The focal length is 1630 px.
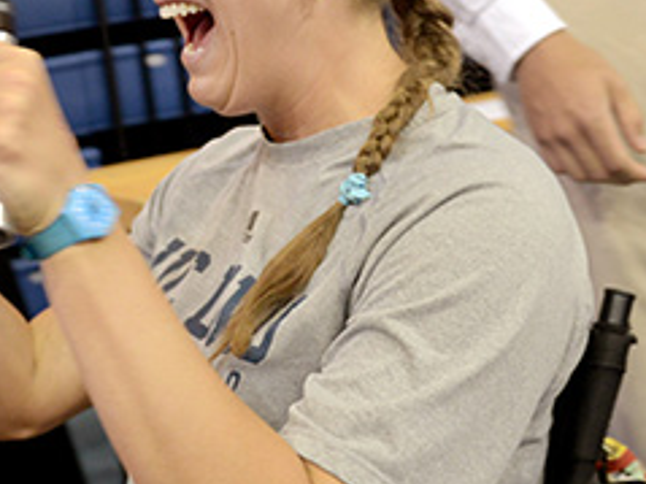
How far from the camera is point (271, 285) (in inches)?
46.5

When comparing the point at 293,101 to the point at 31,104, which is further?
the point at 293,101

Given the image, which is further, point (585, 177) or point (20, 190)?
point (585, 177)

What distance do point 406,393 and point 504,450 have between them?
10 cm

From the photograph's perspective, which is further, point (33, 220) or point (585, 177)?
point (585, 177)

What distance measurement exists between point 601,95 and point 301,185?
541mm

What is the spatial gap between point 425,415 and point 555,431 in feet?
0.75

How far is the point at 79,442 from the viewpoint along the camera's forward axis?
4.18 meters

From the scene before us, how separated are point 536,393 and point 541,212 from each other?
12 cm

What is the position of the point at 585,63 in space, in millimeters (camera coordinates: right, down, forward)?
(261, -181, 1717)

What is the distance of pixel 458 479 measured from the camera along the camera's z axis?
3.49 ft

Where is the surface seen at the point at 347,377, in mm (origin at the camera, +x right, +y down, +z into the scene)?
(14, 86, 1055)

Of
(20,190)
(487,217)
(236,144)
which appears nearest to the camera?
(20,190)

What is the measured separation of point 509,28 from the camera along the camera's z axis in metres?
1.75

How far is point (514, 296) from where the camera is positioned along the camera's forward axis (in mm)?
1091

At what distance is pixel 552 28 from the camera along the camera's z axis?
68.6 inches

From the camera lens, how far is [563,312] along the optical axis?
113 centimetres

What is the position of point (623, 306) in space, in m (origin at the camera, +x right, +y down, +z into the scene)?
(0.22, 0.05, 1.25)

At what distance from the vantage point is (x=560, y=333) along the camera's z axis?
1.13 m

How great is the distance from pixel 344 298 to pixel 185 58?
0.25m

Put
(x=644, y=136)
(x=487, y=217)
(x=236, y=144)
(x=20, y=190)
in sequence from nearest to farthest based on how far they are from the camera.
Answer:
(x=20, y=190)
(x=487, y=217)
(x=236, y=144)
(x=644, y=136)

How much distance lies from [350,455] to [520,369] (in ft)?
0.46

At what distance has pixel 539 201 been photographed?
1.14 metres
